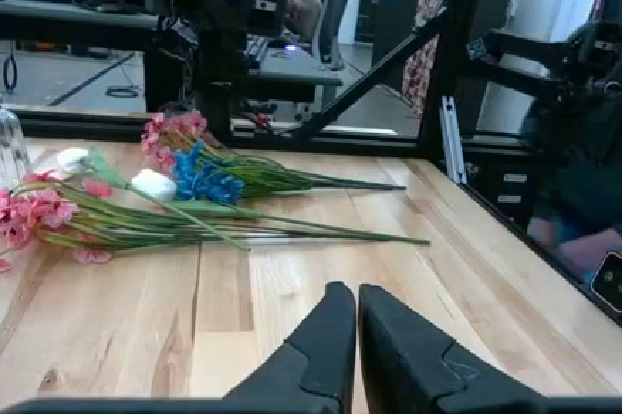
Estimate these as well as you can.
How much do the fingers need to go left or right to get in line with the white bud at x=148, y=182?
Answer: I'd say 192 millimetres left.
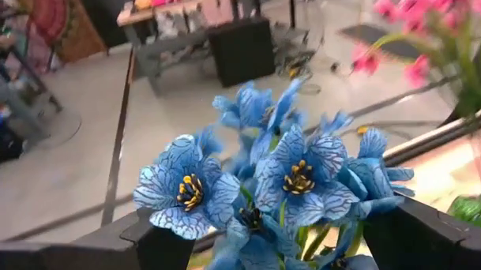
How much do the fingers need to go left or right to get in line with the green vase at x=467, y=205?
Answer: I'd say 287 millimetres right.
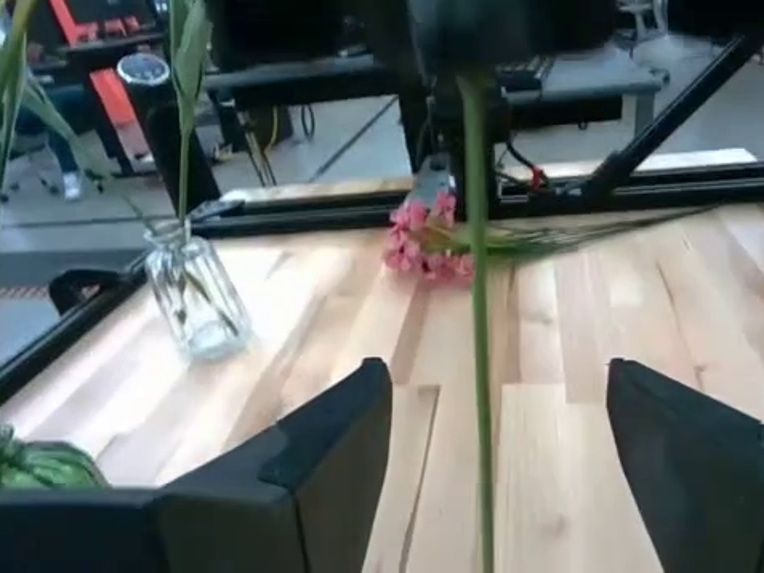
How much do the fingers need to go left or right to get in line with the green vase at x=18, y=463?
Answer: I'd say 239 millimetres left.
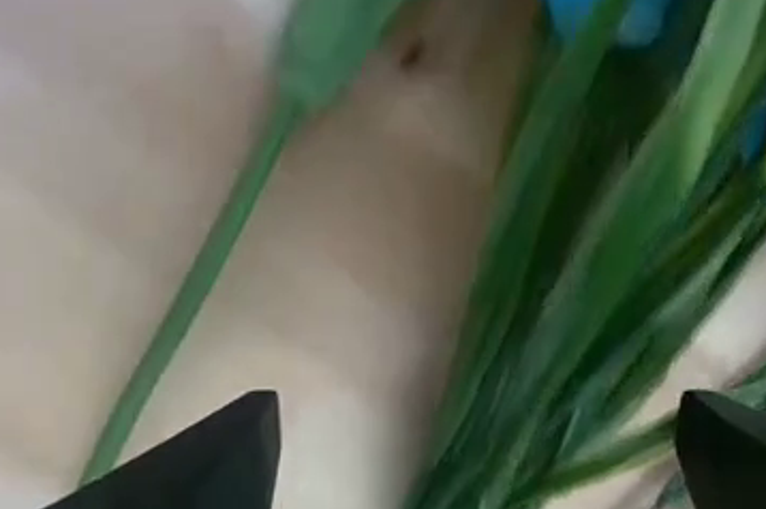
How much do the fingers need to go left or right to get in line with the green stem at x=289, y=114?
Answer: I'd say 33 millimetres left.
